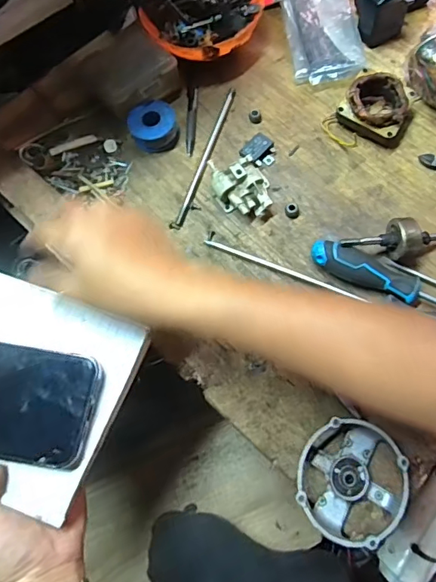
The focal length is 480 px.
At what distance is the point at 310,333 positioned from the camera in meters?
0.334

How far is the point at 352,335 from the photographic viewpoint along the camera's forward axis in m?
0.324

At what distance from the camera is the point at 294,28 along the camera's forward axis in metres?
0.572

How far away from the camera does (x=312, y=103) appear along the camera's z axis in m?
0.551

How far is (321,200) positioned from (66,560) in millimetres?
384

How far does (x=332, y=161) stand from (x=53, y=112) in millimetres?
332

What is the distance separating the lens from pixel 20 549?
40.3 centimetres

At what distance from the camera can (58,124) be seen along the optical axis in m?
0.580

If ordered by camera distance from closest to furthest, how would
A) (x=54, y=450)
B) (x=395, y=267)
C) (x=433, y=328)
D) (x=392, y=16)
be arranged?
1. (x=433, y=328)
2. (x=54, y=450)
3. (x=395, y=267)
4. (x=392, y=16)

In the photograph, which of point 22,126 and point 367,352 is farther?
point 22,126

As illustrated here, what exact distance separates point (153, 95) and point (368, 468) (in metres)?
0.449

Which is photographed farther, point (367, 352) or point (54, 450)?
point (54, 450)

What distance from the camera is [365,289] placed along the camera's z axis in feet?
1.567

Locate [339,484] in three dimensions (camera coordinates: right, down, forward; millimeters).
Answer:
(109, 163, 441)

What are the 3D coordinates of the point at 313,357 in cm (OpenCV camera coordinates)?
(6.8, 4.3, 33.6)

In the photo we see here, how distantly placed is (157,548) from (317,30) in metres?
0.627

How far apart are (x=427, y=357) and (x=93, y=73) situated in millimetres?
469

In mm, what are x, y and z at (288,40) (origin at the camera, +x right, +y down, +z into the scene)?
(92, -331, 574)

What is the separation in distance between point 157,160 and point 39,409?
28.8 centimetres

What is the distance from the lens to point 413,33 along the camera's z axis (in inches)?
21.88

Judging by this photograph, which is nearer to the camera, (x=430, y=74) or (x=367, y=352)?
(x=367, y=352)

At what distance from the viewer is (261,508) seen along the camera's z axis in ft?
1.979

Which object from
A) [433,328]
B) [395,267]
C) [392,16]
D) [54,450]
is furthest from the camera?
[392,16]
